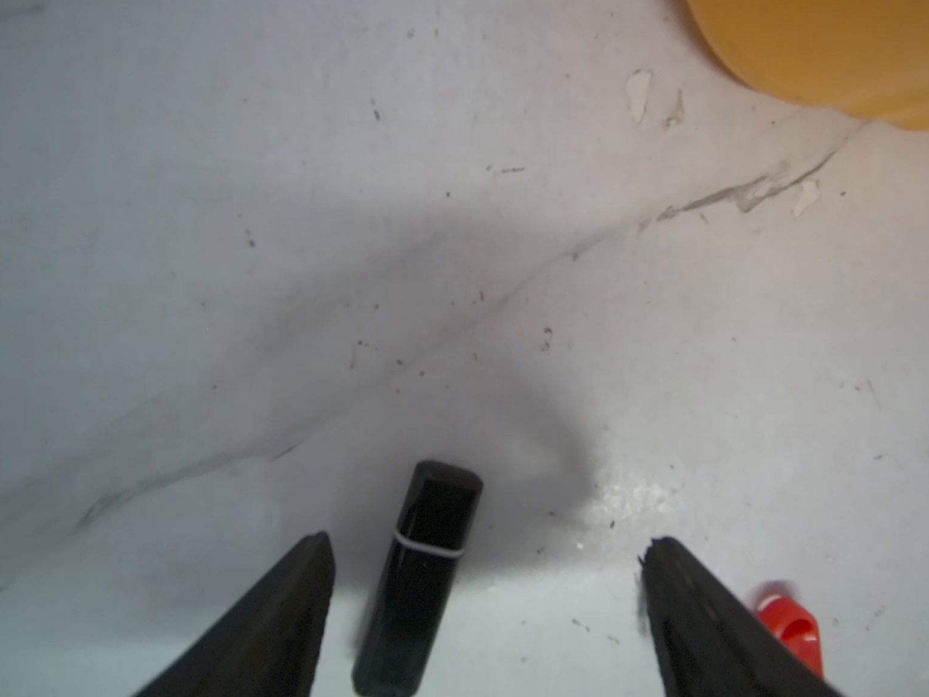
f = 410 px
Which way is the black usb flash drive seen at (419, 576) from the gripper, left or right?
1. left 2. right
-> 1
